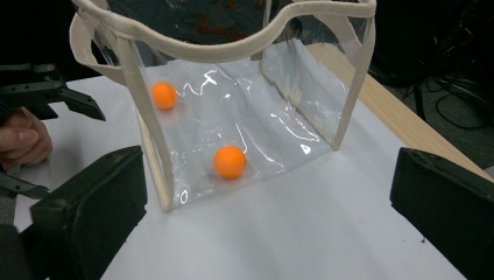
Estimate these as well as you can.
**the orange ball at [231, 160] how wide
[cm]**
About 3.8 cm.

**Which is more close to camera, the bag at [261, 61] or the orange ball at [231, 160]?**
The orange ball.

